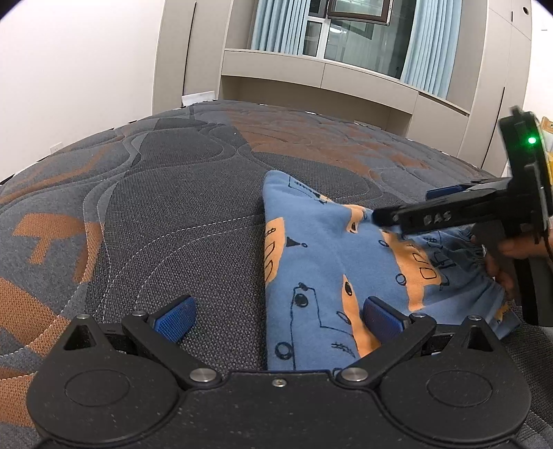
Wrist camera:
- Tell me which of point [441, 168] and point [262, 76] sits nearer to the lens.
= point [441, 168]
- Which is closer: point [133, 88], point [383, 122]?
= point [133, 88]
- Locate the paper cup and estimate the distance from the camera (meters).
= Not in frame.
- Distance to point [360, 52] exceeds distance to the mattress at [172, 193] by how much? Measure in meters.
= 1.648
